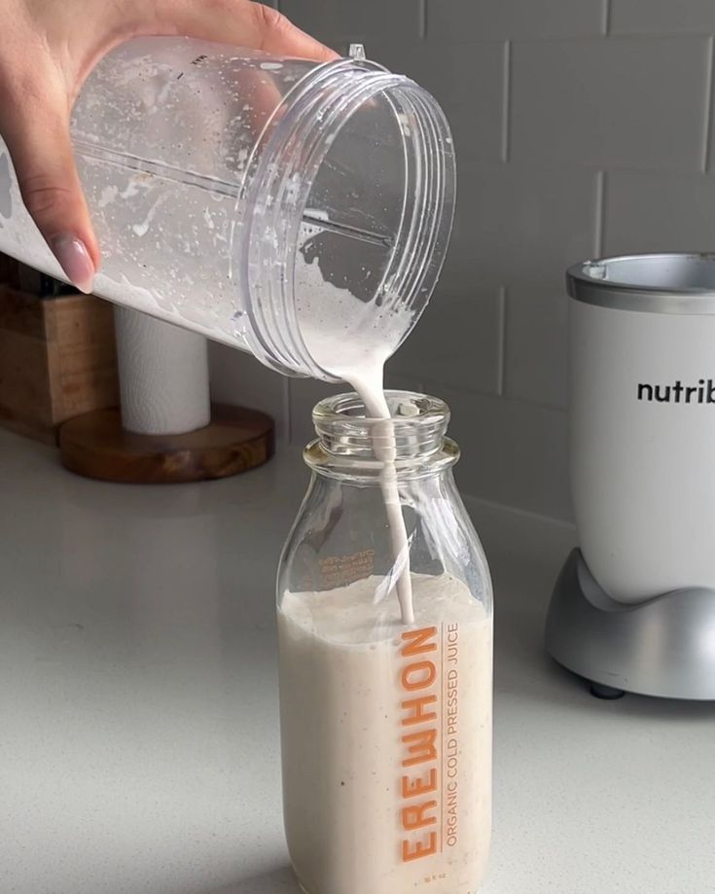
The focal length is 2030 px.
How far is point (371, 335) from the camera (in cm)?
111.7
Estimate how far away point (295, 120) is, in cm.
103.7
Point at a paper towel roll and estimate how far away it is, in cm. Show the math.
Position in the image: (160, 375)
Edge pixels: (137, 310), (182, 433)
Apparent span = √((182 − 137)² + (433 − 310)²) = 131 px
Real span ≈ 11.1 cm
Distance = focal length × real span ÷ apparent span = 2030 × 11.1 ÷ 131 = 172.0 cm
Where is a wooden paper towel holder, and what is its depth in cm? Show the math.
Position in the image: (164, 416)
Edge pixels: (65, 422), (273, 440)
Apparent span = √((273 − 65)² + (440 − 422)²) = 209 px
Real span ≈ 17.8 cm
Distance = focal length × real span ÷ apparent span = 2030 × 17.8 ÷ 209 = 172.9 cm
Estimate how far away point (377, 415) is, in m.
1.080
